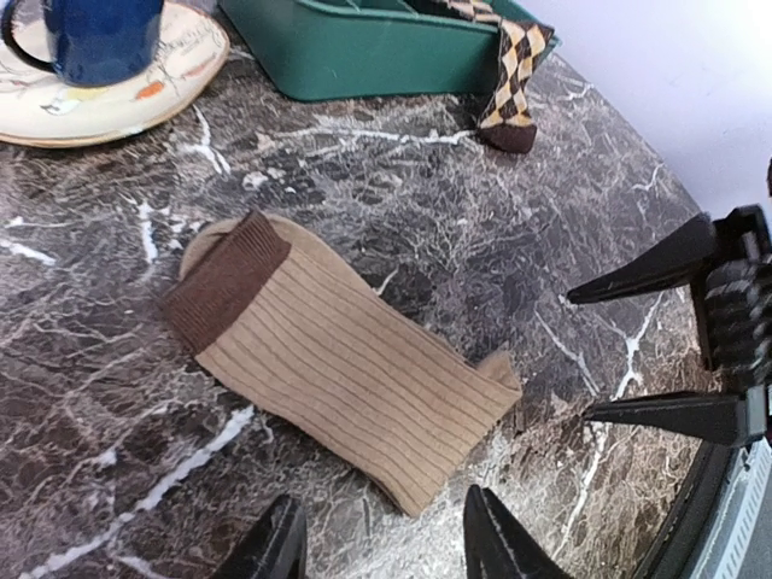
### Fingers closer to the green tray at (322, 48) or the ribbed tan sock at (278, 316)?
The ribbed tan sock sits closer.

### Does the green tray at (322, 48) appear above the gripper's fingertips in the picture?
Yes.

